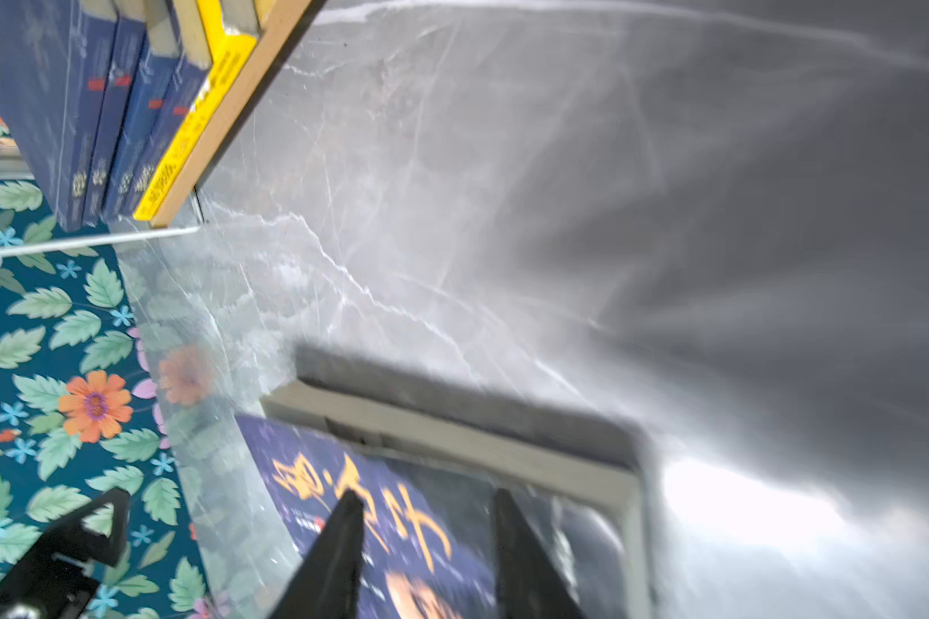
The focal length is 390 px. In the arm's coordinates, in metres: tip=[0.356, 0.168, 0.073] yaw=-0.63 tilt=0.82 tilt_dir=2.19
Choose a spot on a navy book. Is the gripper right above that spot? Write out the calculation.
Navy book: at (25, 16)
Where the gripper would land: (536, 414)
Offset right in the picture ≈ -0.181 m
Offset up in the picture ≈ 0.134 m
Picture right, in the arm's axes = (cos(yaw), sin(yaw)) = (cos(-0.63), sin(-0.63)) = (0.808, -0.589)
Picture up, in the arm's axes = (-sin(yaw), cos(yaw)) = (0.589, 0.808)
Move = offset right · picture right + offset up · picture up = -0.181 · (0.808, -0.589) + 0.134 · (0.589, 0.808) = (-0.067, 0.215) m
Goal = tip + move = (0.356, 0.168) + (-0.067, 0.215) = (0.289, 0.383) m
Length of the move = √((-0.067)² + 0.215²) = 0.225 m
Lined up (within 0.02 m)? 0.225 ≥ 0.02, so no
